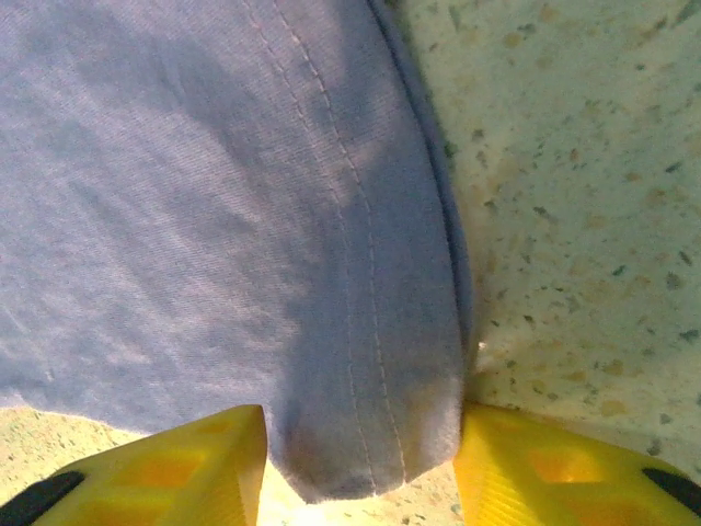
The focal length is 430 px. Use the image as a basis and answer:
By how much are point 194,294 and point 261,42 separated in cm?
6.3

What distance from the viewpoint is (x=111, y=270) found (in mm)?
122

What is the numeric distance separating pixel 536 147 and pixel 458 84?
1.5 cm

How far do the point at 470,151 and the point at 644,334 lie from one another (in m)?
0.04

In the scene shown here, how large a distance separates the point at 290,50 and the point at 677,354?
83 mm

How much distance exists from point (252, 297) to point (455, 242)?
0.05m

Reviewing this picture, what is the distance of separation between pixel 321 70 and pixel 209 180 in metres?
0.04

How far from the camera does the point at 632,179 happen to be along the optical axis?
62mm

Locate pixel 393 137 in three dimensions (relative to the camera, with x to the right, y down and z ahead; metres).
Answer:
(0.007, -0.022, 0.073)

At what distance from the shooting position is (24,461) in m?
0.21

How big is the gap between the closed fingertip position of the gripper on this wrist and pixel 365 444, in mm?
5

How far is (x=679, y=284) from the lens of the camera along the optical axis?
0.213 feet

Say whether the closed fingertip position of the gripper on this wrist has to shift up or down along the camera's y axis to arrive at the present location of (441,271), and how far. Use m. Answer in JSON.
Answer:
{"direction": "up", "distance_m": 0.034}

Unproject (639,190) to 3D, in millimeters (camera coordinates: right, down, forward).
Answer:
(42, -11, 62)

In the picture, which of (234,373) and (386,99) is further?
(234,373)

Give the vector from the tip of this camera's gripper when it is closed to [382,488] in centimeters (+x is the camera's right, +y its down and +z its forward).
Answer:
(0.5, 1.3, -0.2)

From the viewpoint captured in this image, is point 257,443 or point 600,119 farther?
point 257,443

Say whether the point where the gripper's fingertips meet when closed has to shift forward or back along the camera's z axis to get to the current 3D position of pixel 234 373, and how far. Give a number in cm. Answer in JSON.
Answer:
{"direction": "forward", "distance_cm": 2.4}

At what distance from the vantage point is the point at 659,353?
0.07 m

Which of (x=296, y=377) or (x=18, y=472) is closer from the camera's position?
(x=296, y=377)

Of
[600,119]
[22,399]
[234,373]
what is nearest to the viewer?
[600,119]

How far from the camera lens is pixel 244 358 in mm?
113

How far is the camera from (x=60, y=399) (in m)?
0.17

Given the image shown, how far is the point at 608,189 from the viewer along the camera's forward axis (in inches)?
2.51

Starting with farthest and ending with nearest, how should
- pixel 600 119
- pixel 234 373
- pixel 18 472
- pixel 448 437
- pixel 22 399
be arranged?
pixel 18 472
pixel 22 399
pixel 234 373
pixel 448 437
pixel 600 119

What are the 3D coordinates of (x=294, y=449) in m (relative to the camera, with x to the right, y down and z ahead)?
(-0.013, 0.042, 0.099)

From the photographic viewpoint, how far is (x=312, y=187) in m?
0.08
